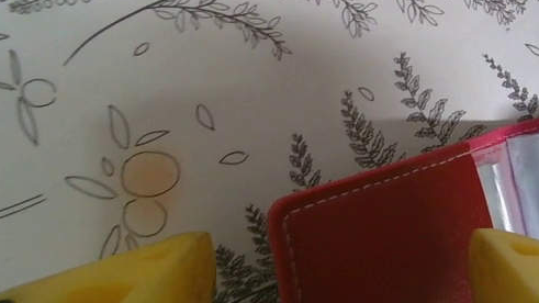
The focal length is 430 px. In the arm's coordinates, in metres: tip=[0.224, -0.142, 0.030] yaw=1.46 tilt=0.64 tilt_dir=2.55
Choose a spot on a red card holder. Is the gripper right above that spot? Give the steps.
Red card holder: at (370, 245)
Going straight down, the gripper lands at: (340, 248)
Error right in the image ≈ 0.007 m
Error up in the image ≈ 0.000 m
Image right, in the arm's axes = (cos(yaw), sin(yaw)) = (cos(1.46), sin(1.46)) = (0.111, 0.994)
Image up, in the arm's axes = (-sin(yaw), cos(yaw)) = (-0.994, 0.111)
Move = error right × image right + error up × image up = 0.007 × (0.111, 0.994) + 0.000 × (-0.994, 0.111) = (0.001, 0.007) m
New position = tip + move = (0.224, -0.142) + (0.001, 0.007) = (0.225, -0.135) m
Length of the move = √(0.001² + 0.007²) = 0.007 m
Lined up (within 0.02 m)? 0.007 < 0.02, so yes
